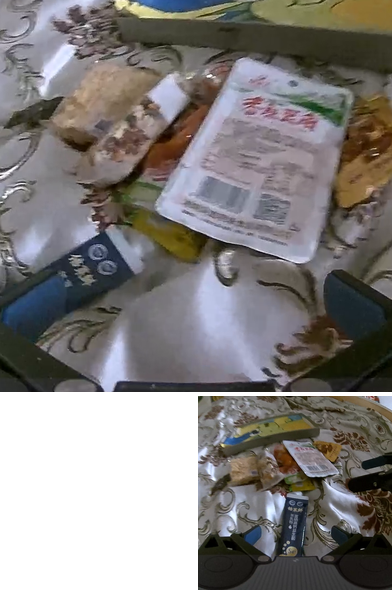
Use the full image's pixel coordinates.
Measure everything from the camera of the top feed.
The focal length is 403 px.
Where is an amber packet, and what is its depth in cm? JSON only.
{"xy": [375, 150], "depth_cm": 24.0}
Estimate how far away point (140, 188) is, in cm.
27.5
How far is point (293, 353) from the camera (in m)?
0.20
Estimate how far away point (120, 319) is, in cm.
20.8
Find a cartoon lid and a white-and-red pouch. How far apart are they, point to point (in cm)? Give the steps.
Cartoon lid: at (291, 1), depth ≈ 44.2 cm
White-and-red pouch: at (259, 161), depth ≈ 26.5 cm
Offset across the image ≈ 21.4 cm
Depth offset = 44.2 − 26.5 = 17.7 cm
Distance = √(offset across the image² + depth offset²) = √(21.4² + 17.7²) = 27.8 cm
